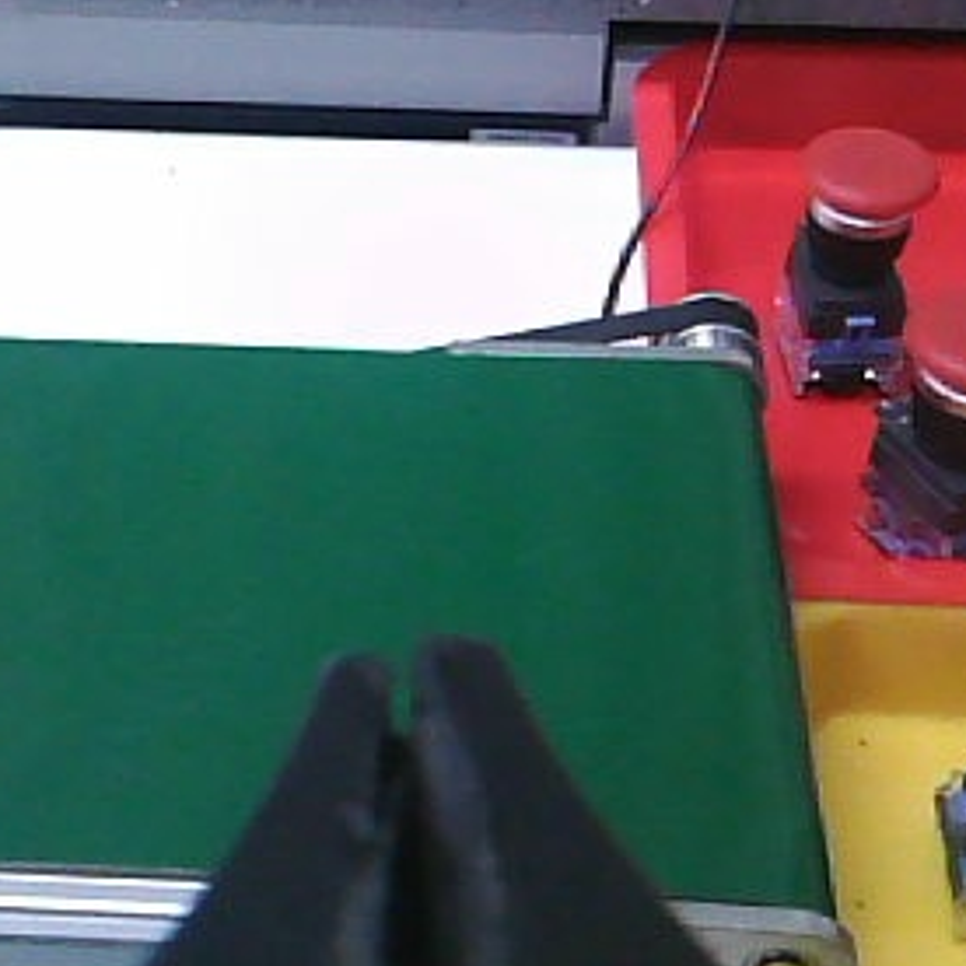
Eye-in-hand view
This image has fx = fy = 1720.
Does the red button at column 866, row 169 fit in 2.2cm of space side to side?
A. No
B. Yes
A.

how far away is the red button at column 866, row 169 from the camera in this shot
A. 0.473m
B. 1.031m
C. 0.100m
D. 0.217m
A.

